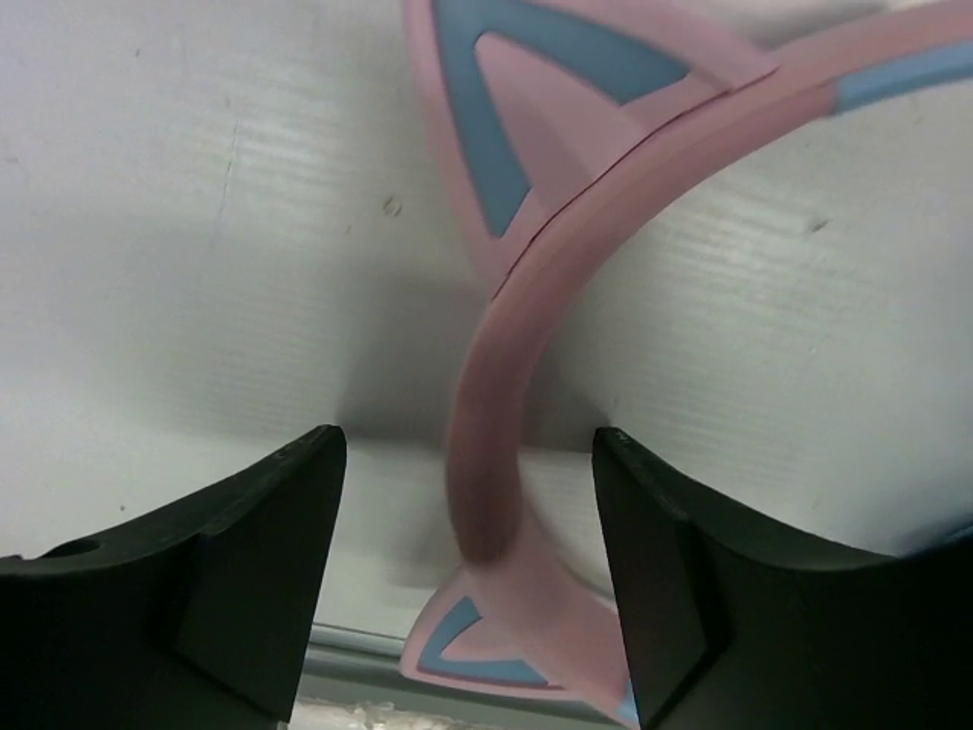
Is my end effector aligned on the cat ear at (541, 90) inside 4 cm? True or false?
false

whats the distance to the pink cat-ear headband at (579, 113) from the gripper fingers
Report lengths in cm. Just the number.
9

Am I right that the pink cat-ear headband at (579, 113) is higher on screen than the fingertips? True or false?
true

